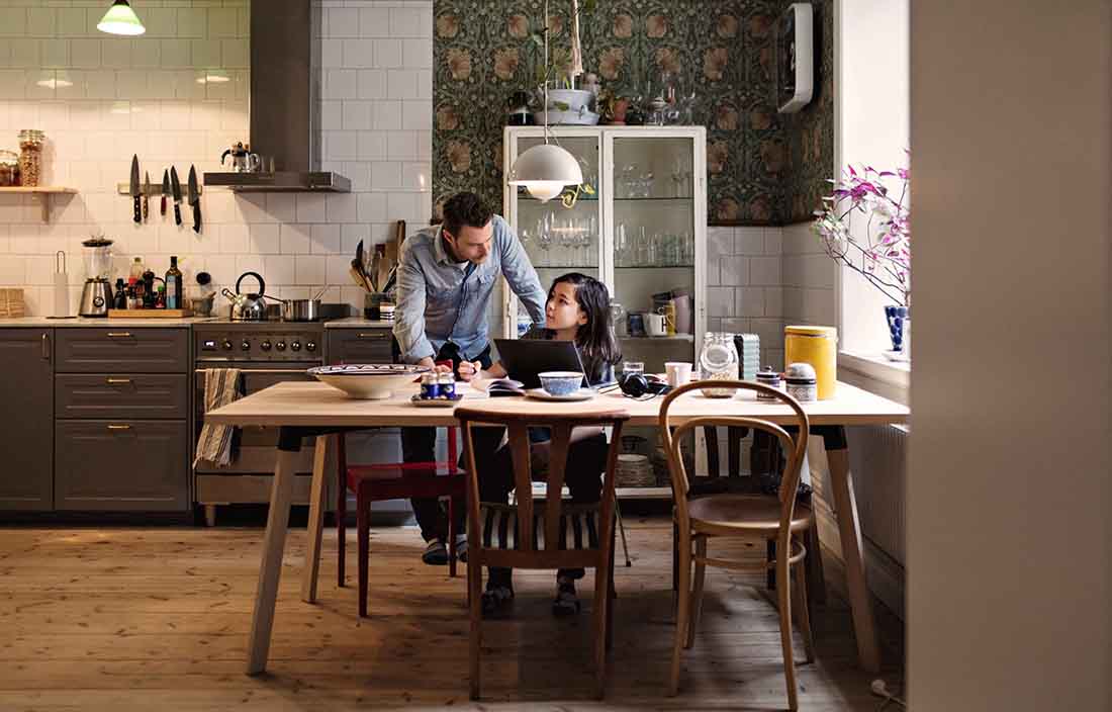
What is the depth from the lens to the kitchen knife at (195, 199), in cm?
602.0
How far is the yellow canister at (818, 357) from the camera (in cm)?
371.3
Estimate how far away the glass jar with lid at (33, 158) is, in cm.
596.1
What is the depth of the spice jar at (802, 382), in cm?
357.8
